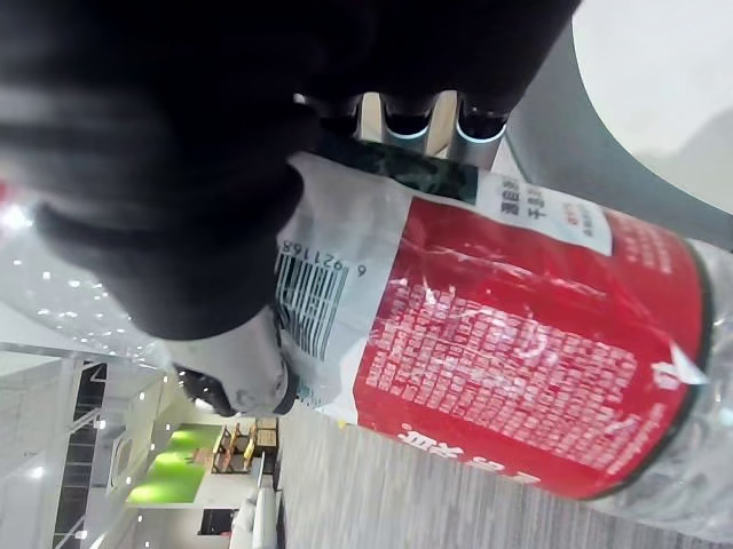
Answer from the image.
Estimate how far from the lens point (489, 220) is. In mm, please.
84 mm

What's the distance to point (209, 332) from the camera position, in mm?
64 mm

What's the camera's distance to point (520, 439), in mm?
81 mm

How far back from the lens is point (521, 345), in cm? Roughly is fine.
8 cm

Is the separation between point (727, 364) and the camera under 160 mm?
yes

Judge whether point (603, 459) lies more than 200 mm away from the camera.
no

